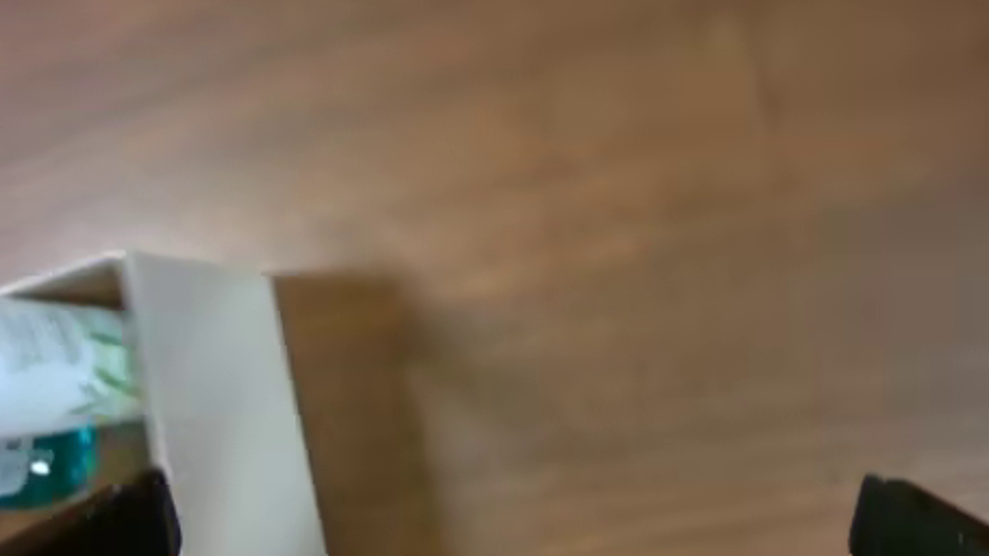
Given the gripper's current pointing direction, how far ahead of the fingertips is the box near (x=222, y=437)? Answer: approximately 6.1 inches
On which side, left or right, of the fingers is the box? Answer: left
Teleop check — nudging the hand 10 inches forward, would it still be short of the blue bottle? Reply YES or NO. Answer: NO
The blue bottle is on the left or the right of the end effector? Answer: left
